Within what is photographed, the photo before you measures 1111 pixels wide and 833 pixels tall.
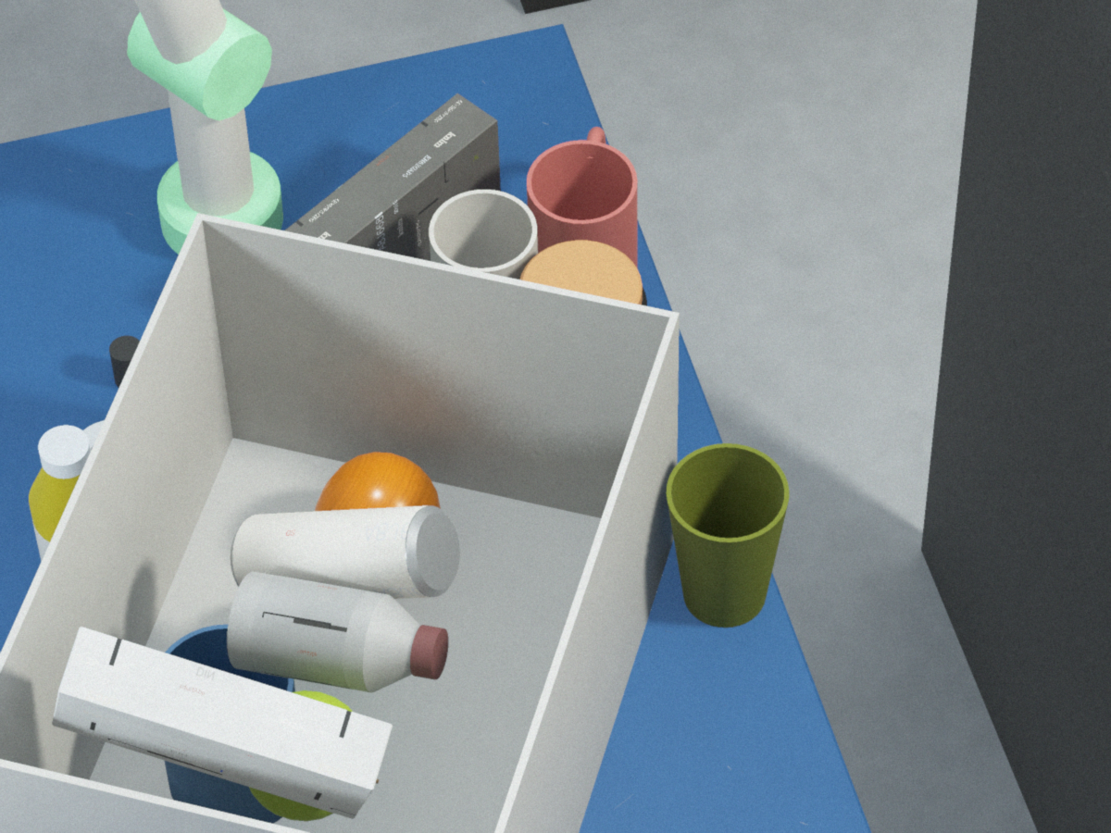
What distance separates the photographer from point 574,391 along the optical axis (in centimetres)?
229.1

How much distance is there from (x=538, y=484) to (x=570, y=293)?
19.7 cm

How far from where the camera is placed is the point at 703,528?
2340 mm

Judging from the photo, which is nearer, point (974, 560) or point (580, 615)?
point (580, 615)

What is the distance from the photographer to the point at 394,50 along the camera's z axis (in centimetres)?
371.0

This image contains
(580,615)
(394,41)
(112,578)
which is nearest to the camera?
(580,615)

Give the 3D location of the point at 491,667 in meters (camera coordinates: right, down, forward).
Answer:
(-0.040, 0.155, 2.321)

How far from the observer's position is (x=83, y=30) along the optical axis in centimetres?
373.4

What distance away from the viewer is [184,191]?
2504 mm

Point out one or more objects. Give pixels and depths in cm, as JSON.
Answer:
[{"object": "box", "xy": [219, 724], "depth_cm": 201.8}, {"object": "cup", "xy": [726, 529], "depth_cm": 234.5}]

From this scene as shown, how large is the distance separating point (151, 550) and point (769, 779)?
0.403m

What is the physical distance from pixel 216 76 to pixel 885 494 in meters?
1.148

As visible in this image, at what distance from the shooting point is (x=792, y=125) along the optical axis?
3.640 m

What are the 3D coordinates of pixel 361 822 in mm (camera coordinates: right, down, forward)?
(-116, 244, 2254)

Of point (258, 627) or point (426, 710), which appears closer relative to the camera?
point (258, 627)

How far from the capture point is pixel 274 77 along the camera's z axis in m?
3.691

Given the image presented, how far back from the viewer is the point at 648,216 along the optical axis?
11.722 feet

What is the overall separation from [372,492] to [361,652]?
0.187 meters
